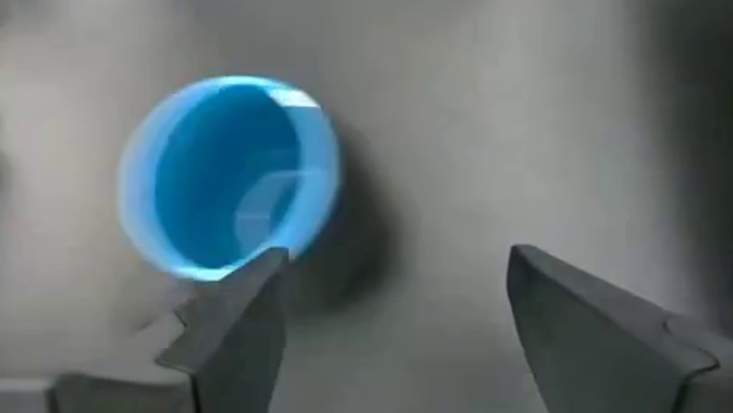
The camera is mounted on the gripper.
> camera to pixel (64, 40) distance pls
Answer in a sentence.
Measured from the camera, pixel (64, 40) is 39 centimeters away.
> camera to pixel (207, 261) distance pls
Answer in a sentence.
Measured from the camera, pixel (207, 261) is 21 centimeters away.
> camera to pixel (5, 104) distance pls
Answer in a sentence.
Measured from the camera, pixel (5, 104) is 38 centimeters away.
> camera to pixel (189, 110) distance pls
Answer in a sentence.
Measured from the camera, pixel (189, 110) is 22 centimeters away.
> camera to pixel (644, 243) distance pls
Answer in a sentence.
Measured from the camera, pixel (644, 243) is 26 centimeters away.
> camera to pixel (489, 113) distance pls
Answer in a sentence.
Measured from the camera, pixel (489, 113) is 30 centimeters away.
